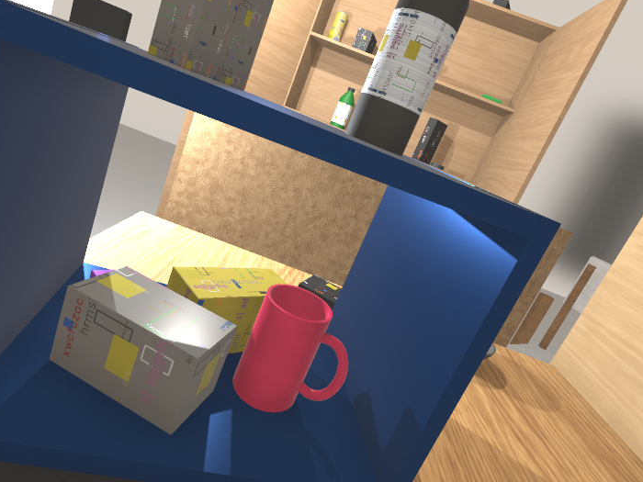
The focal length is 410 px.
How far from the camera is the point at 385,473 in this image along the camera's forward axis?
370mm

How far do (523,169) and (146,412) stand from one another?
1227 mm

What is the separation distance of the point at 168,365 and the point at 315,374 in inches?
8.32

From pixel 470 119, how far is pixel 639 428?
1.351 metres

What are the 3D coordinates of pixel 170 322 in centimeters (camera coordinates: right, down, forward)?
(-12.6, 6.8, 34.2)

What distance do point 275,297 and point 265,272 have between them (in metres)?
0.093

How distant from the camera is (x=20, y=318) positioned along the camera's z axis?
1.175 ft

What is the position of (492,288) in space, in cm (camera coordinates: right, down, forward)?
(12.9, 3.6, 31.3)

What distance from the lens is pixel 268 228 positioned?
1.002 metres

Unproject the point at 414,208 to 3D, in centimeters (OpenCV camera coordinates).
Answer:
(10.4, -3.6, 46.2)

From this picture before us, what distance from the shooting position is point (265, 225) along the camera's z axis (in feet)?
3.279

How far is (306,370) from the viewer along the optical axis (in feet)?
1.336

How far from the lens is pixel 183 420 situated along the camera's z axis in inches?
13.68

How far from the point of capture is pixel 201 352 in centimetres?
32.3

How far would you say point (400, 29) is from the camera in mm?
348

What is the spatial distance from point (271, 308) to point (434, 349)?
0.148 meters

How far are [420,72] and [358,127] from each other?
2.73 inches

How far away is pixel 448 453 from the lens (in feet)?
1.582
